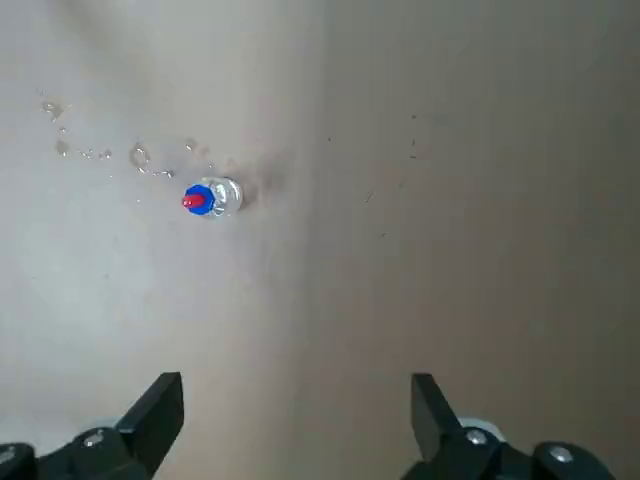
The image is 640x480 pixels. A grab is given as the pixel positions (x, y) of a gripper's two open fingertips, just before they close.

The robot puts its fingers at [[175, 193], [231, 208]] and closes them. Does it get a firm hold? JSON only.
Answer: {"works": true}

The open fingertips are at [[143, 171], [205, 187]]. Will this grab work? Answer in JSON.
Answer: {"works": false, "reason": "finger_hits_object"}

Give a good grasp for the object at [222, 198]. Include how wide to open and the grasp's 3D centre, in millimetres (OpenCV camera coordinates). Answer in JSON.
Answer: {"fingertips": [[204, 224], [211, 175]], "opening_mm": 62, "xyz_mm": [-139, -51, 475]}

